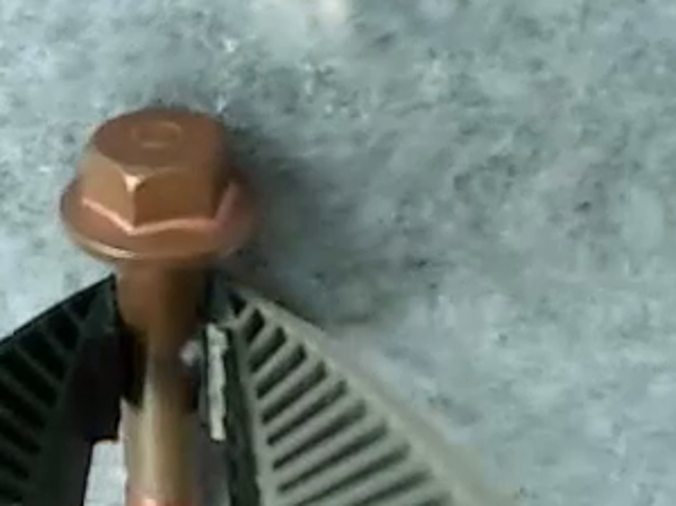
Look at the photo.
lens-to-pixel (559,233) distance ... 0.120 metres
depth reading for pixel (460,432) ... 0.133 metres
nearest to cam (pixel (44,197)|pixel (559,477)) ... pixel (44,197)
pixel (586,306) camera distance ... 0.125 metres
